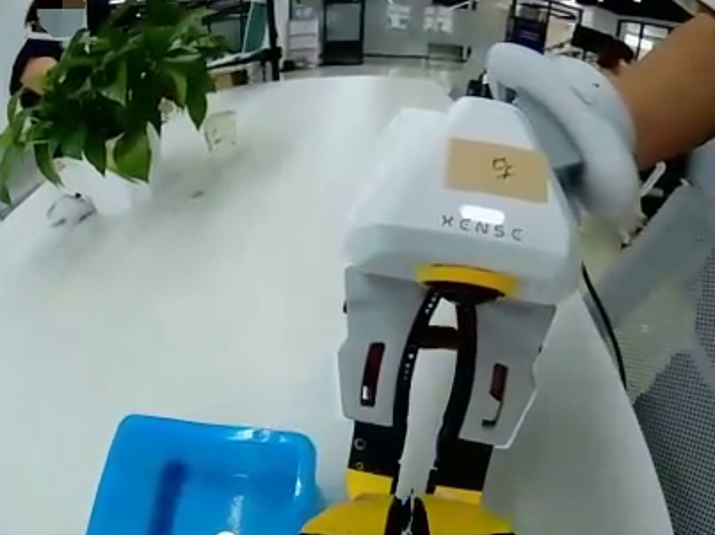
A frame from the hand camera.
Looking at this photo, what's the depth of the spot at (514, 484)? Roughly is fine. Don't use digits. nineteen centimetres
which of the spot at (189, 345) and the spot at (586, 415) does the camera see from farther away the spot at (189, 345)
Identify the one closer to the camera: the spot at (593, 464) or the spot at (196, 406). the spot at (593, 464)
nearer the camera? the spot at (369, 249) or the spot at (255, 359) the spot at (369, 249)
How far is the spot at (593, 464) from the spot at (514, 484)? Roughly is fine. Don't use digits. six centimetres
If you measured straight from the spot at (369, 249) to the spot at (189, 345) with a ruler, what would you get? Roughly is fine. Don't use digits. twenty-six centimetres
